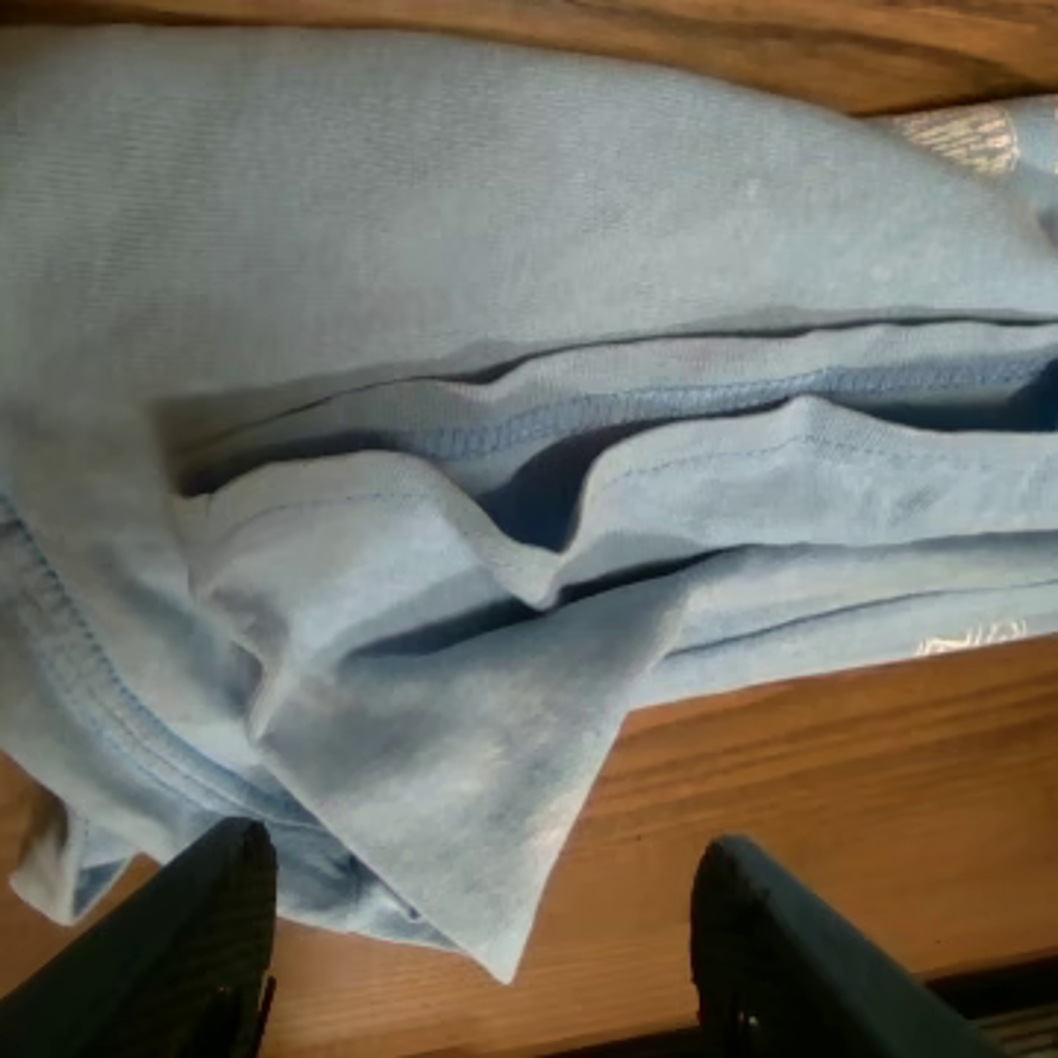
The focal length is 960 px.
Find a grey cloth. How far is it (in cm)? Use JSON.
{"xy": [433, 398], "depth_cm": 15.5}
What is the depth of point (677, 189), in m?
0.150
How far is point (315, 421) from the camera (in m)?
0.151
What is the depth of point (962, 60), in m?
0.163
